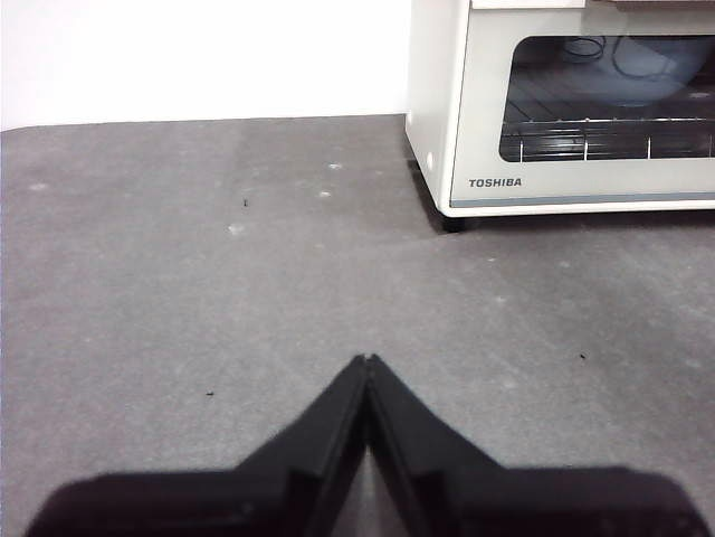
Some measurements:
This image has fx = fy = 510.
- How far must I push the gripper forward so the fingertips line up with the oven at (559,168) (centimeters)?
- Roughly 28.6 cm
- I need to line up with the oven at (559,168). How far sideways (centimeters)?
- 14.6 cm to the right
